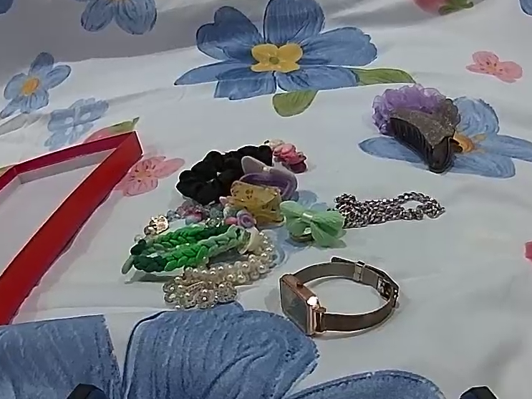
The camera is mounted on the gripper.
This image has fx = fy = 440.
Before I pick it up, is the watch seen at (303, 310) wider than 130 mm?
no

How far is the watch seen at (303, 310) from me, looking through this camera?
9 in

